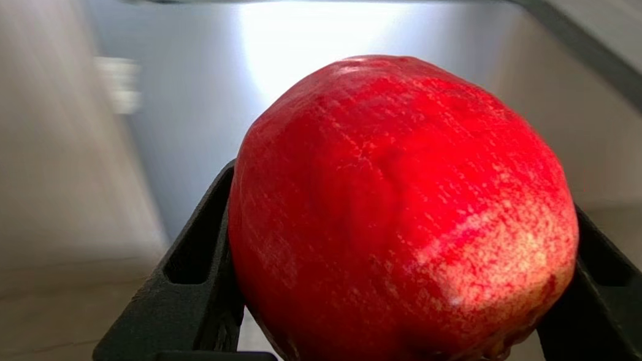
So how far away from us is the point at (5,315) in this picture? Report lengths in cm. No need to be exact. ~98 centimetres
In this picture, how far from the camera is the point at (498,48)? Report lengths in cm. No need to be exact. ~61 centimetres
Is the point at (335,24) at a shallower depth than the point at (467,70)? yes
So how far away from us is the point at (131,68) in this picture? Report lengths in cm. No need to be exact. ~55 centimetres
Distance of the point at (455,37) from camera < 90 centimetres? yes
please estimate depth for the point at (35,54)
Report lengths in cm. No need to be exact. ~60 centimetres
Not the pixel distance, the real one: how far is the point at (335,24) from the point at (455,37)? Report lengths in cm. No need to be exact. ~19 centimetres
